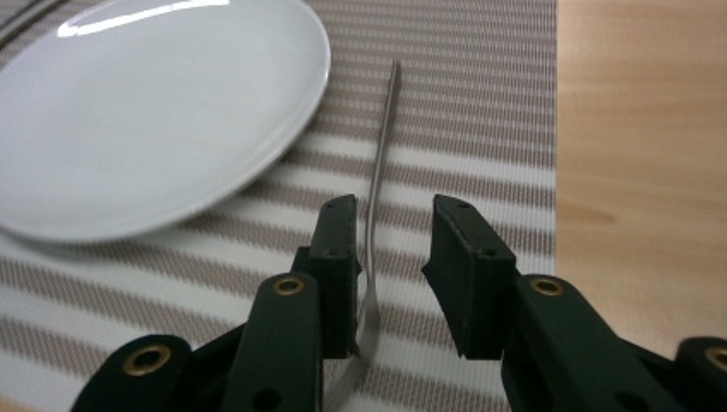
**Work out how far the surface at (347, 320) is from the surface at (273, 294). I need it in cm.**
1.8 cm.

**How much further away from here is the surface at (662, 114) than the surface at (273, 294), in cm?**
11.5 cm.

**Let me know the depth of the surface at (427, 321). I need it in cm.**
14.2 cm.

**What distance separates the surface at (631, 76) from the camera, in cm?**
19.8 cm.

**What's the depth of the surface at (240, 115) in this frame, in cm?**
20.4 cm.

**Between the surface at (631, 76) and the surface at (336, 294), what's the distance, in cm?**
21.1 cm.

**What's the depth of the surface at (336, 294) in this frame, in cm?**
7.6 cm.

